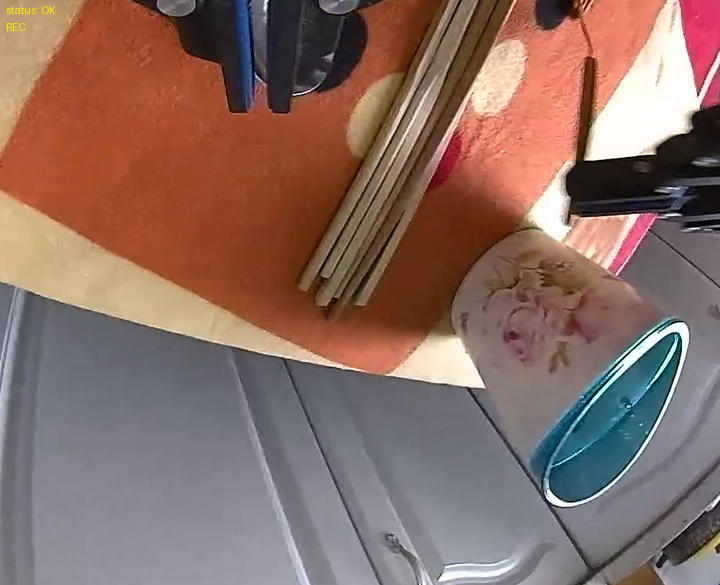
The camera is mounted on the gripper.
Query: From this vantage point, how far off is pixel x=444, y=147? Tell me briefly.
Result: About 21.5 centimeters from the camera.
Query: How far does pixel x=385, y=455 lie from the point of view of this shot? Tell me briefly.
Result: That's 64.0 centimeters.
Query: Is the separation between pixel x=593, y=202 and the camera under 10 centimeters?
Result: No
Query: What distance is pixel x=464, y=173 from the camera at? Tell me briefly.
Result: It's 23.9 centimeters away.
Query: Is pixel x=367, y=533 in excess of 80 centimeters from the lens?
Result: No
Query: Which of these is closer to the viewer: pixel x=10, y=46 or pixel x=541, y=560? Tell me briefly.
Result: Pixel x=10, y=46 sits closer.
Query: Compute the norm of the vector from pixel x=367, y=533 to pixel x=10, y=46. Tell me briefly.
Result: About 54.7 centimeters.
